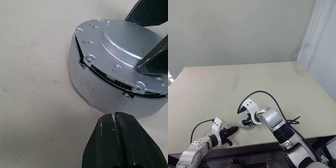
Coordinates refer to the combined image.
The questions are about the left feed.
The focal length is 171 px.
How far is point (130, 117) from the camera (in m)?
0.084
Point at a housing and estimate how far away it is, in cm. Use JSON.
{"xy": [99, 92], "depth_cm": 11.8}
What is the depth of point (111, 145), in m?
0.066
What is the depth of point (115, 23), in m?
0.143
